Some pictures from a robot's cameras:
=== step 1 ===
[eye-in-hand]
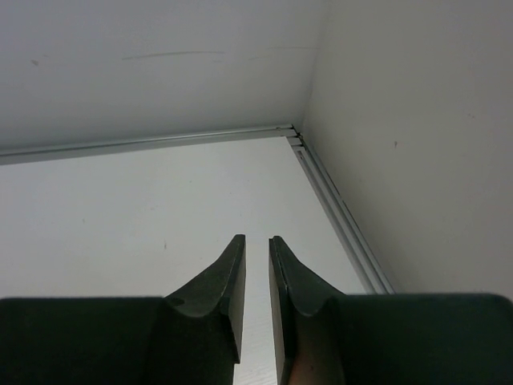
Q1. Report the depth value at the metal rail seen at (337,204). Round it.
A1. 61 cm

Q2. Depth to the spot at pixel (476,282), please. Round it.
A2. 38 cm

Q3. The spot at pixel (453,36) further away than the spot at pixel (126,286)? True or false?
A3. False

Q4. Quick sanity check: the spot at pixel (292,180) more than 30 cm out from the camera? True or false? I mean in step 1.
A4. True

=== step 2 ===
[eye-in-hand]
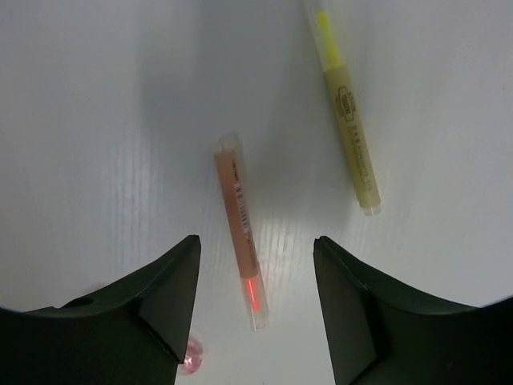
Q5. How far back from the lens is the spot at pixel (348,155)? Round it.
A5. 17 cm

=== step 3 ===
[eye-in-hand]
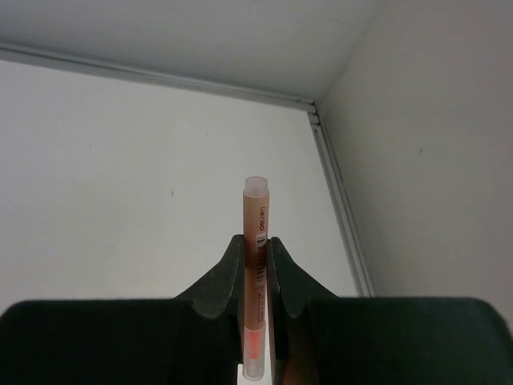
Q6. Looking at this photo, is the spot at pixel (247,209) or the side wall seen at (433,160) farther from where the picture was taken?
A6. The side wall seen at (433,160)

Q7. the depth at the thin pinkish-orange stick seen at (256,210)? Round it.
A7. 12 cm

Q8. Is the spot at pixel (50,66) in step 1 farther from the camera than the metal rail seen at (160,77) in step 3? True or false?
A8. False

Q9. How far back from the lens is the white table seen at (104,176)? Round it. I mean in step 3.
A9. 44 cm

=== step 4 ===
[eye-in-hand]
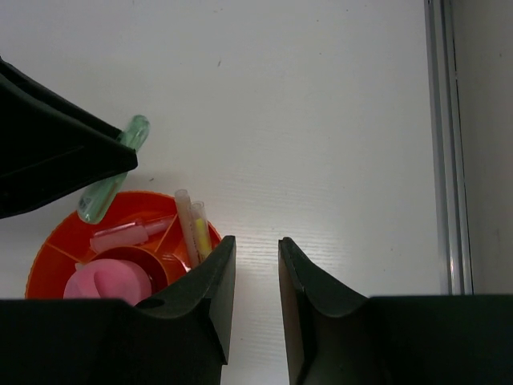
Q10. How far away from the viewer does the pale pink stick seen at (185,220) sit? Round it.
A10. 24 cm

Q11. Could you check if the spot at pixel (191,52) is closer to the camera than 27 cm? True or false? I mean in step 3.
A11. False

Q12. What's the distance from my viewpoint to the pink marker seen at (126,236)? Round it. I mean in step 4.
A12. 25 cm

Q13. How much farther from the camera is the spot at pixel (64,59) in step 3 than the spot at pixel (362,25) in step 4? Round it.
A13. 12 cm

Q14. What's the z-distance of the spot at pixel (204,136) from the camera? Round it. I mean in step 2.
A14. 17 cm

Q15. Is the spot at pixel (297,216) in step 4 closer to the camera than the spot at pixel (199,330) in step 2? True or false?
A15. False

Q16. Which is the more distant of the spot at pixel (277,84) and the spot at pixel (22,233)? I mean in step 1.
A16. The spot at pixel (277,84)

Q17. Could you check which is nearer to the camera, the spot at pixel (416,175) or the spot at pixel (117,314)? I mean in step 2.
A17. The spot at pixel (117,314)

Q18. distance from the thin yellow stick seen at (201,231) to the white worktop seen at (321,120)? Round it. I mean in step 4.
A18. 22 cm

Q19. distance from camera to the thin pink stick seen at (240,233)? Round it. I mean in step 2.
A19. 18 cm

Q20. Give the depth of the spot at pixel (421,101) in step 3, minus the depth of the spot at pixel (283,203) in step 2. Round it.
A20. 29 cm

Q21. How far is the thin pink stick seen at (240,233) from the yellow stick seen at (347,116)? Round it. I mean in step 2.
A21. 9 cm

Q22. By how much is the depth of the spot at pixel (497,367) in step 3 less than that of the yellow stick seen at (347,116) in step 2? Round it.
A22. 13 cm

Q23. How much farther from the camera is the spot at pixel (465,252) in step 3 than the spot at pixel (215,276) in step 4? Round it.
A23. 31 cm

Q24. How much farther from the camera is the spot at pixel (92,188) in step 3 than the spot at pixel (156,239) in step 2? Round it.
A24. 23 cm

